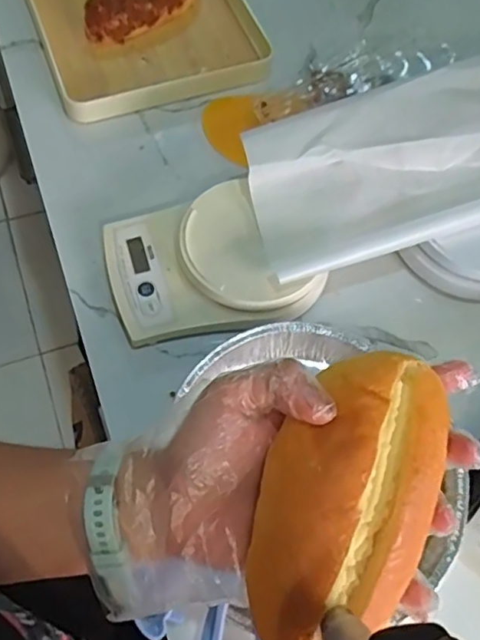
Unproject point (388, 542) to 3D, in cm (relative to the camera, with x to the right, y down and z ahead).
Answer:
(6.1, 9.2, 24.5)

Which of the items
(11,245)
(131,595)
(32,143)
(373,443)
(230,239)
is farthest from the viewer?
(11,245)

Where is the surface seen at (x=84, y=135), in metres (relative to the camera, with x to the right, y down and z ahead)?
(-0.157, -0.186, 0.584)

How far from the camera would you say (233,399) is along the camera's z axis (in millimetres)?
256

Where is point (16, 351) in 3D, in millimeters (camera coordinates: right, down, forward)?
(-510, 71, 1307)

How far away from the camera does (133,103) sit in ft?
1.915

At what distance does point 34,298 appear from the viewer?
1336 mm

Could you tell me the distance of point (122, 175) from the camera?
56.3 cm

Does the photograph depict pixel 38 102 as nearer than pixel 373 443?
No

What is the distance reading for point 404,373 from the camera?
265 mm

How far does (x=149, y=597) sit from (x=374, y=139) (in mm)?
391

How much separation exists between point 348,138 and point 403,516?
1.121 feet

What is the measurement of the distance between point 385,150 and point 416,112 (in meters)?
0.043

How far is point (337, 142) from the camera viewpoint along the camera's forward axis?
1.620ft

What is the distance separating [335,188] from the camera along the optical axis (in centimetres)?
50.5

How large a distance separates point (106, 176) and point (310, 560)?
1.418 feet

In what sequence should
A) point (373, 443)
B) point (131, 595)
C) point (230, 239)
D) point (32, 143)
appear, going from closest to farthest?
point (373, 443) → point (131, 595) → point (230, 239) → point (32, 143)

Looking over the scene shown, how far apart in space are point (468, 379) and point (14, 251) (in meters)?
1.289

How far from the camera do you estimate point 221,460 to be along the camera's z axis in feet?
0.828

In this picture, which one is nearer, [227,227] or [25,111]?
[227,227]

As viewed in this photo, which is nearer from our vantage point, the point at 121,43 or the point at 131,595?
the point at 131,595

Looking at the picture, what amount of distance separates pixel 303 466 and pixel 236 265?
0.270 metres

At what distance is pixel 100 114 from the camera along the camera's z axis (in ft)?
1.902
